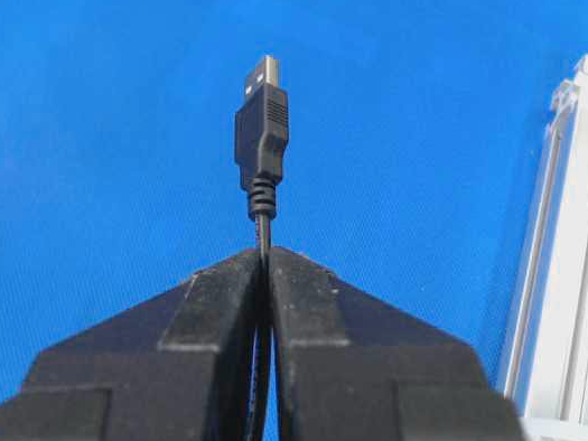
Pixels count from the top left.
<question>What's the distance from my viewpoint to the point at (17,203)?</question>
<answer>27 cm</answer>
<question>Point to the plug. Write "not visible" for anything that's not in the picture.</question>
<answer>(263,131)</answer>
